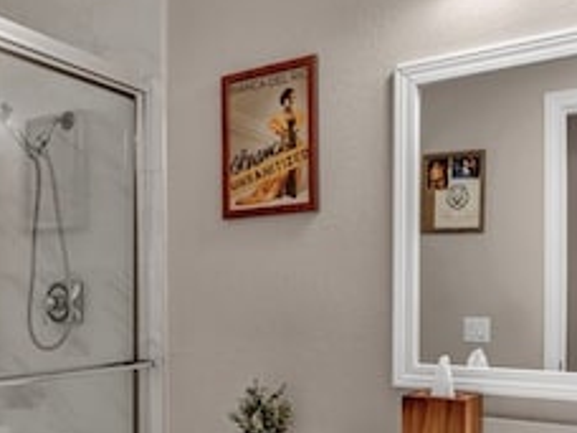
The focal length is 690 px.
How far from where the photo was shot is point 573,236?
1.49 meters

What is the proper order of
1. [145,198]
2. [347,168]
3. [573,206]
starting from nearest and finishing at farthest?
[573,206] < [347,168] < [145,198]

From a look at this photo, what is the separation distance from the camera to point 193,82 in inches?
84.2

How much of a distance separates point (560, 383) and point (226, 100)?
1183 mm

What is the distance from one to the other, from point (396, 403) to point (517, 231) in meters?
0.51

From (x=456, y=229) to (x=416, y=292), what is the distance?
0.58 ft

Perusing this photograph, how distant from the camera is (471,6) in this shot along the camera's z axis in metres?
1.68

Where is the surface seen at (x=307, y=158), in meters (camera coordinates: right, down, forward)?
(0.05, -0.14, 1.86)

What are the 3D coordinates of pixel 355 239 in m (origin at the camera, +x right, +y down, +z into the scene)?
(0.17, 0.07, 1.78)

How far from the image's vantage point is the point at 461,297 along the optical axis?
5.26 ft

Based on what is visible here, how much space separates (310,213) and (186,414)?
722 mm

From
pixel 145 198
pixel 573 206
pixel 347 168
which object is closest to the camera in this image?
pixel 573 206

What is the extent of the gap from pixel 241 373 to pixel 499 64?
1045mm

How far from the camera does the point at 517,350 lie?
5.00ft

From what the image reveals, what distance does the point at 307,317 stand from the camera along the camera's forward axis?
6.00 ft

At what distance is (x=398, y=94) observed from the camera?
172cm

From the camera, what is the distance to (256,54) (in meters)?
2.01

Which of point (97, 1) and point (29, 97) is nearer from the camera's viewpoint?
point (29, 97)

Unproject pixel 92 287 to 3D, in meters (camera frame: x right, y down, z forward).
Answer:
(-0.58, 0.22, 2.06)

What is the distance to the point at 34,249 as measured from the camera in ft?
6.50

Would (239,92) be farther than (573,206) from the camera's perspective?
Yes

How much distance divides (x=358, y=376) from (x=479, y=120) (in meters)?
0.69

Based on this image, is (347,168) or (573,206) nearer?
(573,206)
